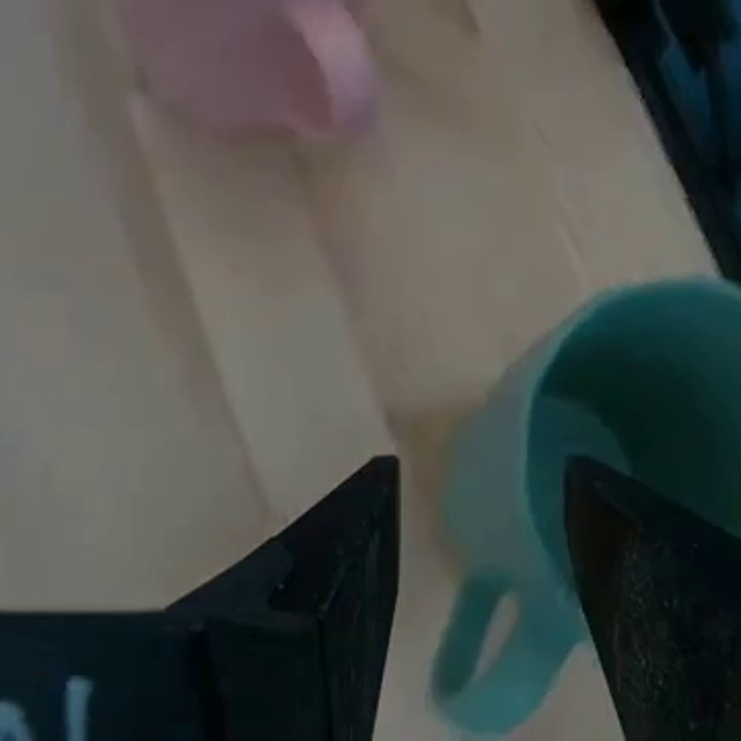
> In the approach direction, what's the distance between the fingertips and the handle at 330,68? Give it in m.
0.093 m
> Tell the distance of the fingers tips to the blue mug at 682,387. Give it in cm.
10.9 cm
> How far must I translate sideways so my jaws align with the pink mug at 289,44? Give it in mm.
49 mm left
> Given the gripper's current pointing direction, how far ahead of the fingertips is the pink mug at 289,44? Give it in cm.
10.1 cm
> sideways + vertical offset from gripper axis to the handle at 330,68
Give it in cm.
3.7 cm left, 7.2 cm up
